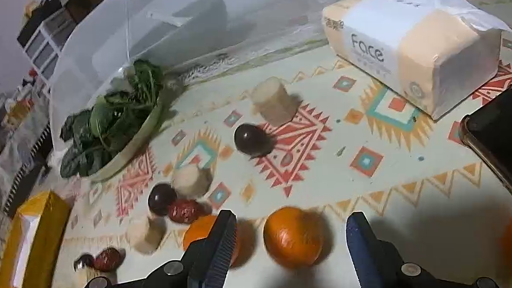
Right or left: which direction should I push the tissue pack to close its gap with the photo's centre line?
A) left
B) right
A) left
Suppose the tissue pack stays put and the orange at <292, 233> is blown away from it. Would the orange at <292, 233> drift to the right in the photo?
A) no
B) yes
A) no
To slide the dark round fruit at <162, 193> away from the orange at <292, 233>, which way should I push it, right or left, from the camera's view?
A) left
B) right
A) left
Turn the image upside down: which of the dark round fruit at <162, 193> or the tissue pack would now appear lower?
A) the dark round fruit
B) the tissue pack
B) the tissue pack
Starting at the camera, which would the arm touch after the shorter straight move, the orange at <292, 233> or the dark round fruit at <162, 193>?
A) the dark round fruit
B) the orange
B) the orange
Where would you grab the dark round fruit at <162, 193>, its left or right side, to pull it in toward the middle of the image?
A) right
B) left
A) right
